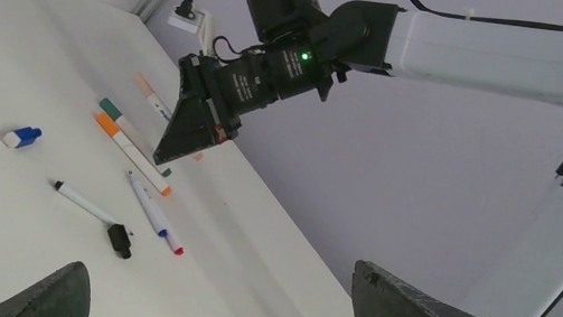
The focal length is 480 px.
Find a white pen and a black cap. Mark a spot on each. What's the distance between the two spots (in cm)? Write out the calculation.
White pen: at (158, 221), depth ≈ 51.2 cm
Black cap: at (119, 236), depth ≈ 44.4 cm
Gap in the image plane ≈ 3.0 cm
Depth gap = 51.2 - 44.4 = 6.8 cm
Straight-line distance = √(gap in the image plane² + depth gap²) = √(3.0² + 6.8²) = 7.4 cm
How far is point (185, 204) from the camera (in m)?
0.585
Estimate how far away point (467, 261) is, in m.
0.745
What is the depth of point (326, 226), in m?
0.837
